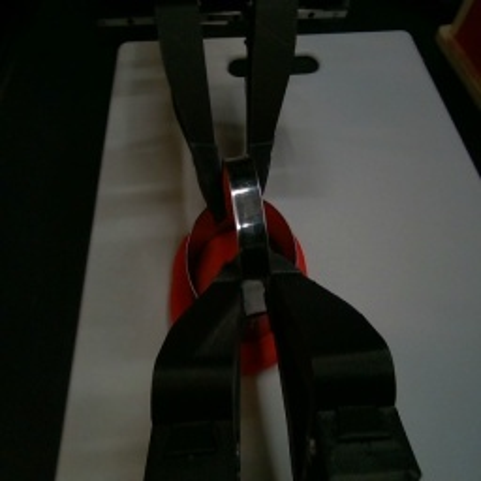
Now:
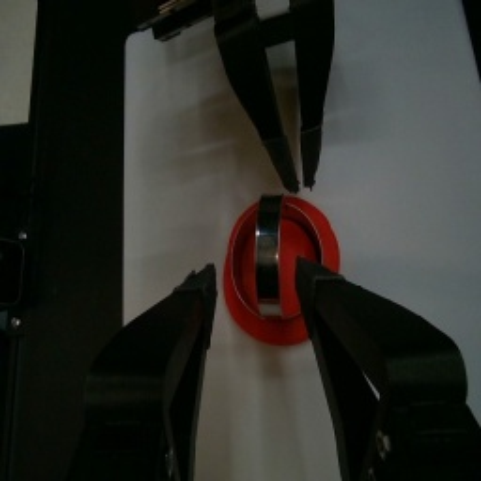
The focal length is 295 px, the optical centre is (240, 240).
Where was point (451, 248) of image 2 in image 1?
[417, 233]
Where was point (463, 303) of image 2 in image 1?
[437, 284]
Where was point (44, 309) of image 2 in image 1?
out of view
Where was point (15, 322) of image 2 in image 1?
out of view
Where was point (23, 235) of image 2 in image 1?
out of view
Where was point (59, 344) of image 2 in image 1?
out of view
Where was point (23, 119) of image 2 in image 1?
out of view
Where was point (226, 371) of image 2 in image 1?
hidden
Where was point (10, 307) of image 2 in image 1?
out of view
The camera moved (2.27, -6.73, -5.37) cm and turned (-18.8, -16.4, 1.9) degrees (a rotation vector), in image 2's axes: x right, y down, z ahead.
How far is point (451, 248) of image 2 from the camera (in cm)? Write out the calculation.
Match in image 1: (417, 233)
Lens distortion: small
With the camera's turn undone = (417, 233) rotated by (18.8, 16.4, -1.9) degrees = (582, 104)
Disparity in y = 104 - 248 = -144 px
Pixels from centre = 104 - 240 = -136 px
Depth = (focal length × move down - pixels from centre × move ahead) / disparity = (295 × (-6.73) - (-136) × (-5.37)) / (-144) = (-1985.35 - 730.32) / (-144) = -2715.67 / (-144) = 18.9 cm
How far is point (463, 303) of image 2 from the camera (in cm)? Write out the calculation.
Match in image 1: (437, 284)
Lens distortion: small, but non-square pixels can throw off triangulation
Estimated depth ≈ 18.8 cm
